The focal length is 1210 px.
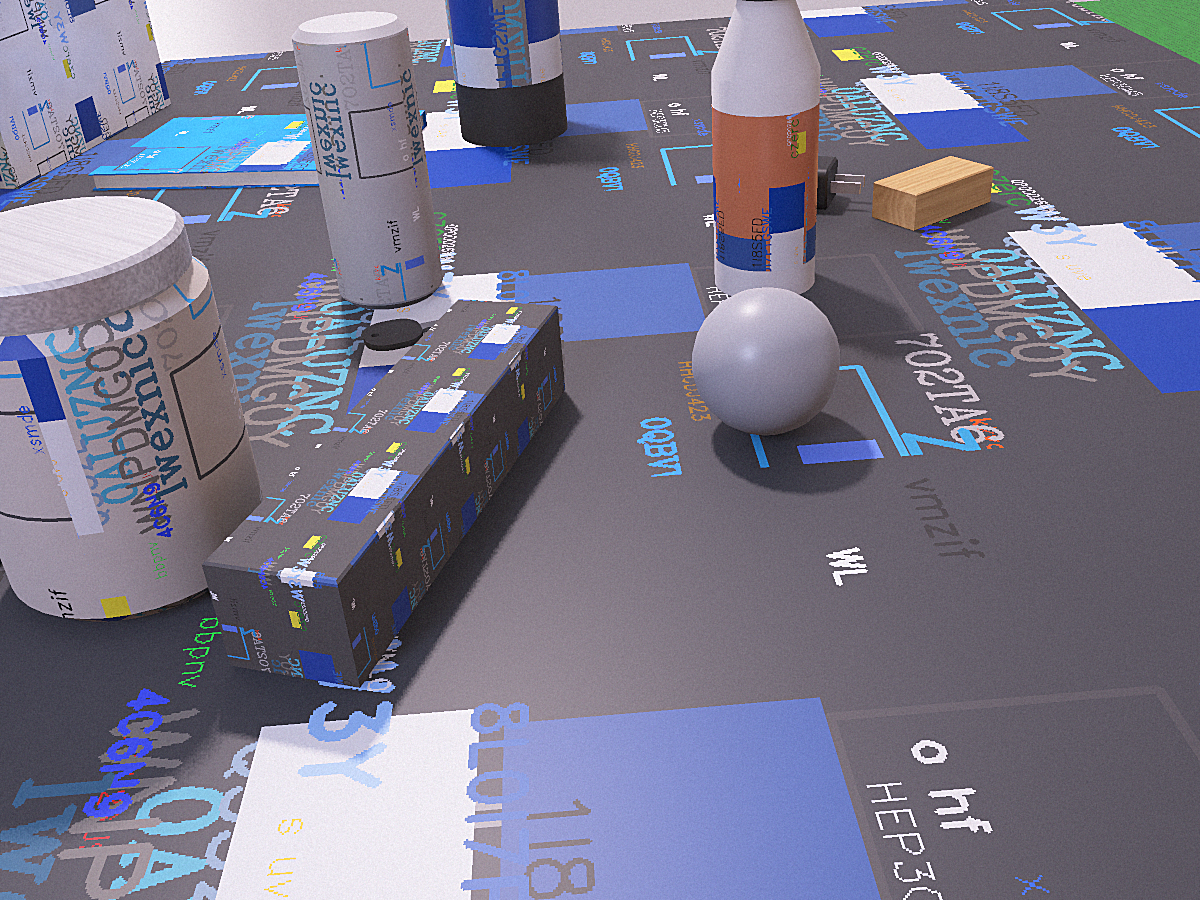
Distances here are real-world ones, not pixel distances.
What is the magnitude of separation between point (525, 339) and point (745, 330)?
3.42 inches

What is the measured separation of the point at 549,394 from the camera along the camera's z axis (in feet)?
1.63

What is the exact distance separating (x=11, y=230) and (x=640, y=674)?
23.9cm

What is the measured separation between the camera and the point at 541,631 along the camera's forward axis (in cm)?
37.8

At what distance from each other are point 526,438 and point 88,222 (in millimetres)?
177

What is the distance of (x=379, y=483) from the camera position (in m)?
0.38

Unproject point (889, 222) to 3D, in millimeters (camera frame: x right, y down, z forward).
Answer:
(158, -124, 659)

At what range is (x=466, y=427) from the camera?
1.368 feet

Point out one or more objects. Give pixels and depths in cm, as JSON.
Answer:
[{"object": "book", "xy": [217, 155], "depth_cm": 81.7}, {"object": "jar", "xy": [113, 411], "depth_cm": 35.7}]

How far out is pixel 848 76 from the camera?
931 millimetres

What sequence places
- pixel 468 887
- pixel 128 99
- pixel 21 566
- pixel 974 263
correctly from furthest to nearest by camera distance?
pixel 128 99 > pixel 974 263 > pixel 21 566 > pixel 468 887

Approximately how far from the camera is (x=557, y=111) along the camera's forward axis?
835mm

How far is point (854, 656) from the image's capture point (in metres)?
0.36

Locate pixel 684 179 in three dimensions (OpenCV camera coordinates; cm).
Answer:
(5.2, -16.7, 74.6)

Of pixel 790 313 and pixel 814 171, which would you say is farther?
pixel 814 171

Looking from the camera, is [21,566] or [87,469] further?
[21,566]

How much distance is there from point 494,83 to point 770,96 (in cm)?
32.4

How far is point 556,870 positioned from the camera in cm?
29.8
